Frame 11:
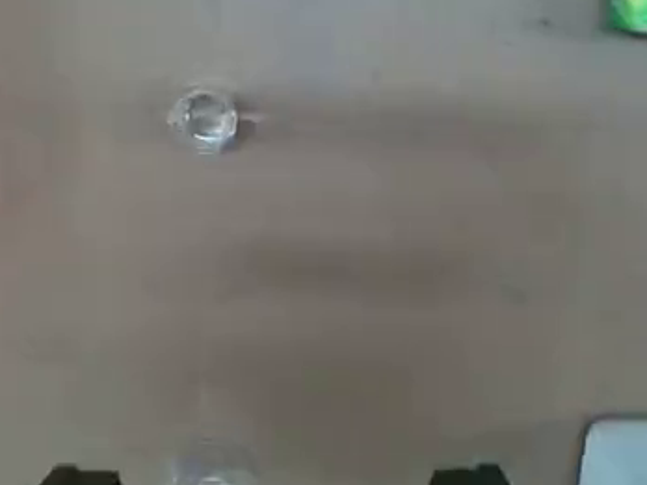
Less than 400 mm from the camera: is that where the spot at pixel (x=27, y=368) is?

no

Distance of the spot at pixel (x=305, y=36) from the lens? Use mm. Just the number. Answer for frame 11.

467

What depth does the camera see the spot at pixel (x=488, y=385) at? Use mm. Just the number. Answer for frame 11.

541

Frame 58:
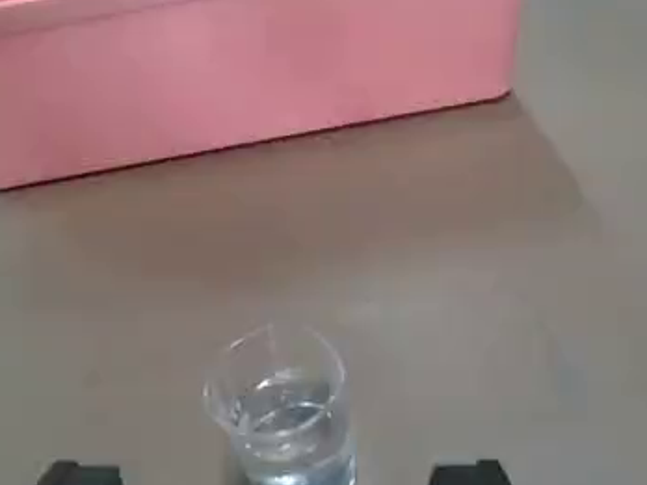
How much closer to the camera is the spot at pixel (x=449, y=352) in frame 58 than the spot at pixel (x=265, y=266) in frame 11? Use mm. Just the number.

256

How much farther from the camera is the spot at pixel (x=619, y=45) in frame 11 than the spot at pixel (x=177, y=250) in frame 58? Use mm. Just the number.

125

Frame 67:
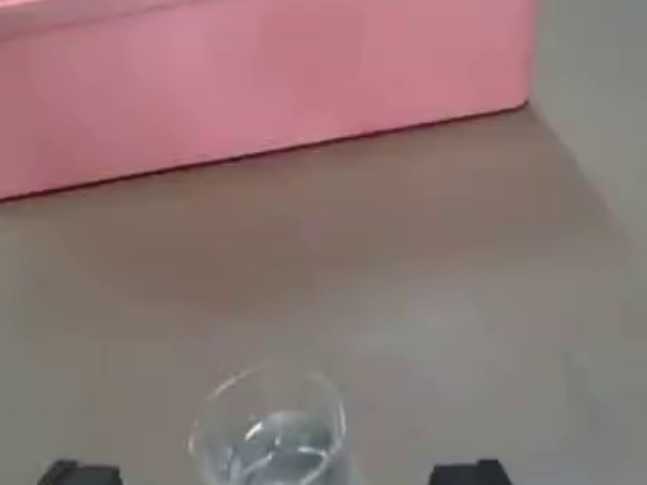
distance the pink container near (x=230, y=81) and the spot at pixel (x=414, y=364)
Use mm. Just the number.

171

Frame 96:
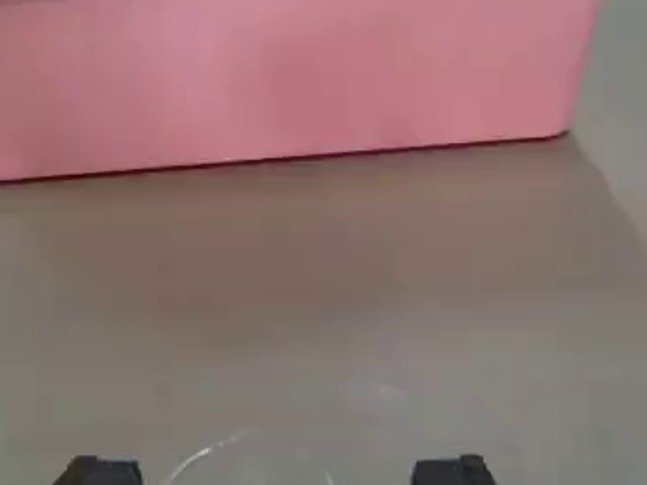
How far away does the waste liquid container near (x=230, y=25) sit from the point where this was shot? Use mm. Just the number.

291

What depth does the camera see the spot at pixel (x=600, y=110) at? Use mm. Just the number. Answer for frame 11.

475

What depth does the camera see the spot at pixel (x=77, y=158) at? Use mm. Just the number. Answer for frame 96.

333

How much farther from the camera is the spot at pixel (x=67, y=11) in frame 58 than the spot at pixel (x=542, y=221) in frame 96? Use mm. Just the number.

49

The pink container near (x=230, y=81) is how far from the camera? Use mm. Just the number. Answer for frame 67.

345

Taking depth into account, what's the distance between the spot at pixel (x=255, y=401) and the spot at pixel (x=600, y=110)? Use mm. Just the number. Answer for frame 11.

325

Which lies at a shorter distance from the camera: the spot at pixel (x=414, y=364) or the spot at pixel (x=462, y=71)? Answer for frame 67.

spot at pixel (x=414, y=364)

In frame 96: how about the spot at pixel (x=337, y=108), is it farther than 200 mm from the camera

yes

